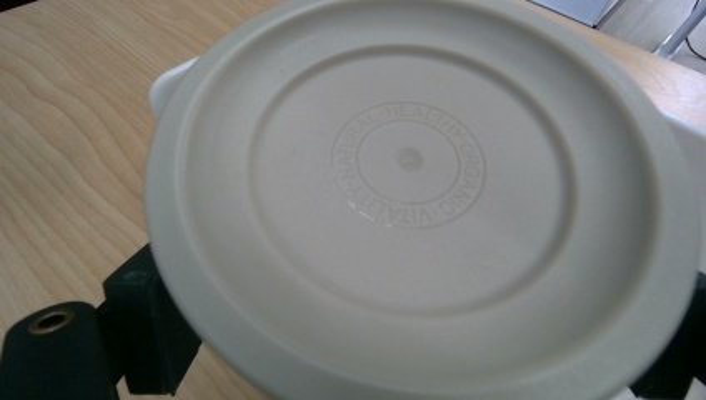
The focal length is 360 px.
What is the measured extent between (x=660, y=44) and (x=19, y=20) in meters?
1.936

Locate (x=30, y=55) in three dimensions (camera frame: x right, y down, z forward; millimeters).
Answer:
(-244, -109, 273)

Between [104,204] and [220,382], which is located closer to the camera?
[220,382]

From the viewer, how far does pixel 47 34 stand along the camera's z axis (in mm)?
289

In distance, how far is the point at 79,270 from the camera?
0.590 feet

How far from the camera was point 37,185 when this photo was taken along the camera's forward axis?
0.207 m

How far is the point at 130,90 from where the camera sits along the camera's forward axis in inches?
10.08

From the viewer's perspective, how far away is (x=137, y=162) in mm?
220

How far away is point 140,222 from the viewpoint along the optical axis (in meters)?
0.196

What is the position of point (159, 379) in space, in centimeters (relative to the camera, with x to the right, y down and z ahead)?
(-3.6, 3.4, 6.7)

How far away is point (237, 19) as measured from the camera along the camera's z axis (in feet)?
1.036

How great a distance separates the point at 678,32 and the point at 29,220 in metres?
1.880

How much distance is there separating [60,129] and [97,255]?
0.106 metres

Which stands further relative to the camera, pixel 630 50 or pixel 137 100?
pixel 630 50

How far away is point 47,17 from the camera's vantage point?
11.89 inches

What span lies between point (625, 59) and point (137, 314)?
39.7 cm

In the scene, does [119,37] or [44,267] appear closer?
[44,267]

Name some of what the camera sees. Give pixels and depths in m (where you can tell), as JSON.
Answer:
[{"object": "white tub", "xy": [165, 82], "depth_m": 0.125}, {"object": "lid", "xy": [417, 192]}]
